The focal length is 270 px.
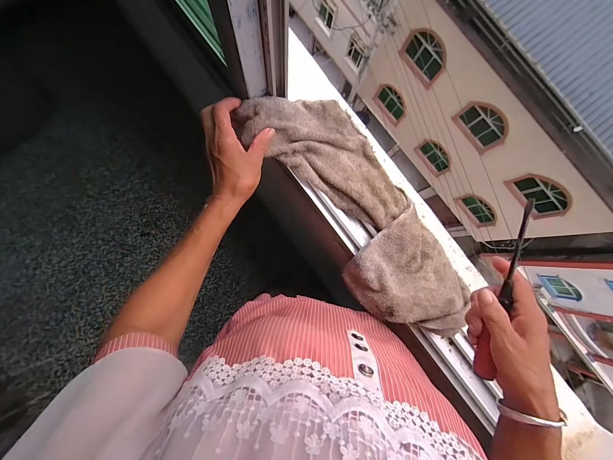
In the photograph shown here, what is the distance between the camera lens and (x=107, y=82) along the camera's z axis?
120.4 cm

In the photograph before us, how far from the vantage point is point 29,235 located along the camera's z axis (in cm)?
119.1

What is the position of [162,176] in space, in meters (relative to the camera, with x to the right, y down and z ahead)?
(-0.662, -0.245, 1.253)

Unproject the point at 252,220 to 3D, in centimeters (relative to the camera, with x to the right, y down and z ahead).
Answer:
(-24.4, -4.4, 123.7)

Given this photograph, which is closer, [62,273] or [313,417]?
[313,417]

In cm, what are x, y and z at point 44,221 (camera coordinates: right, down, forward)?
(-114.8, -3.8, 119.3)

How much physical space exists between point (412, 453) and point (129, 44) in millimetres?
1572

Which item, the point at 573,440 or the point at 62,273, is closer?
the point at 573,440

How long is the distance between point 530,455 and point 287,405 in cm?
27.7

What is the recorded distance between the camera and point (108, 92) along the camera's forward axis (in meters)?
1.217

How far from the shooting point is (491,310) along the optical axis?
307 mm

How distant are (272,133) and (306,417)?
33.8 centimetres

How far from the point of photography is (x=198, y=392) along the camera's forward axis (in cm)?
20.7

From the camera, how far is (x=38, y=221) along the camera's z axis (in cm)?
119.5

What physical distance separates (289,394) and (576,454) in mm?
565

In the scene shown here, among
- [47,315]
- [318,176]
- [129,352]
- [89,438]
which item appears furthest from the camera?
[47,315]

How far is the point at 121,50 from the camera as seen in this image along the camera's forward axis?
3.789ft

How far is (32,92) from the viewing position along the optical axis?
1.201m

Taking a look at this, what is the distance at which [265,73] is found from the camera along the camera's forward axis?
0.357 metres

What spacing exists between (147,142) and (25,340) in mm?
972

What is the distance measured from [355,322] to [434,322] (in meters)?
0.110

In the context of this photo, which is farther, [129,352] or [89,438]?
[129,352]

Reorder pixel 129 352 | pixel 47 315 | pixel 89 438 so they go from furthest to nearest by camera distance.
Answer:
pixel 47 315 → pixel 129 352 → pixel 89 438
